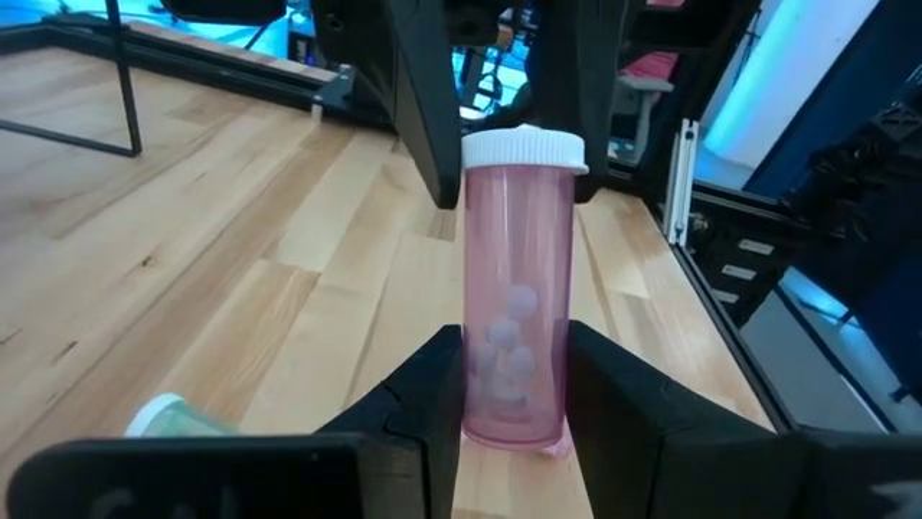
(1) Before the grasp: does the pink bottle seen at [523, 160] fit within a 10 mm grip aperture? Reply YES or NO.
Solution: NO.
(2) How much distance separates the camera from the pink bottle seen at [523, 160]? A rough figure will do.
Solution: ~87 mm.
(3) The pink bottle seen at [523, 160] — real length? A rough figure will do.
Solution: ~62 mm.
